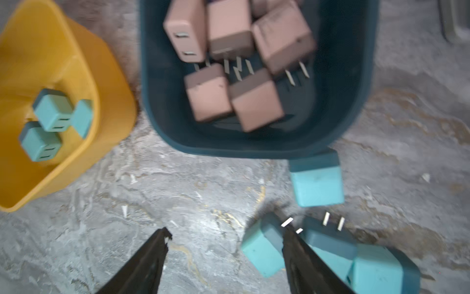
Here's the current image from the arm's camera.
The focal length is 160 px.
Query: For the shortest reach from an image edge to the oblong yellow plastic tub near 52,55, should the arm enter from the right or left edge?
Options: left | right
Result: left
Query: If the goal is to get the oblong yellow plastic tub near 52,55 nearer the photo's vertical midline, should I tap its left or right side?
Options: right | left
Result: left
